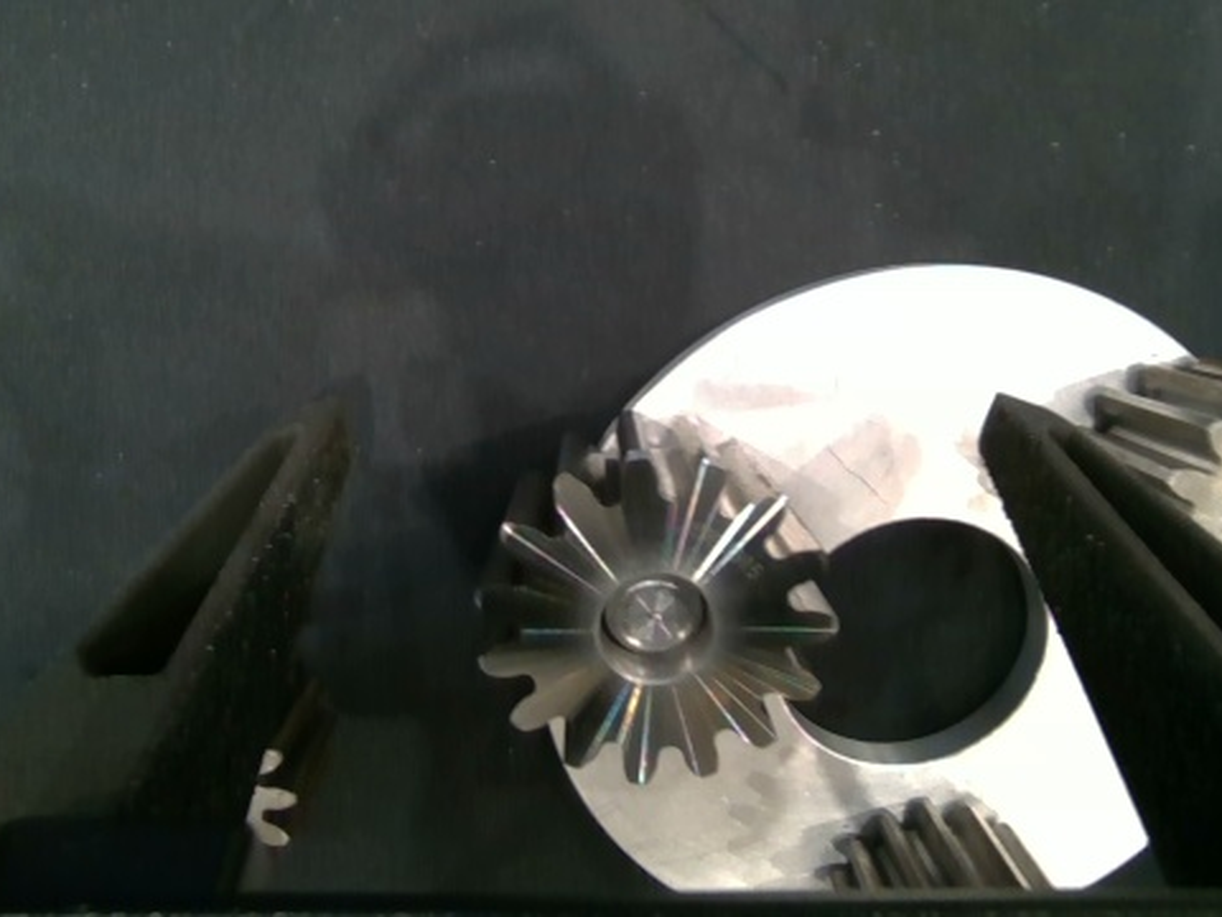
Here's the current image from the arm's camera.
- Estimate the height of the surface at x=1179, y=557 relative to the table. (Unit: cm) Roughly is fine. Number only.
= 6
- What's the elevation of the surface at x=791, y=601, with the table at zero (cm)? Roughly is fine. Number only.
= 4
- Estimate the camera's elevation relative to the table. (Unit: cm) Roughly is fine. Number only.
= 15
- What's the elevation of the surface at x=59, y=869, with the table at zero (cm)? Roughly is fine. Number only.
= 10
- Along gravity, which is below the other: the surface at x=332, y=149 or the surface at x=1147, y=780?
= surface at x=332, y=149
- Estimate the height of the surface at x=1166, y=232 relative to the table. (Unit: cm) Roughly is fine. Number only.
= 0
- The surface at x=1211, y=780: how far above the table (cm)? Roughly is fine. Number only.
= 8
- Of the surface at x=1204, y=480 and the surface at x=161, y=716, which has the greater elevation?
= surface at x=161, y=716
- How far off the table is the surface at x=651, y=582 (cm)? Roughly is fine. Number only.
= 4
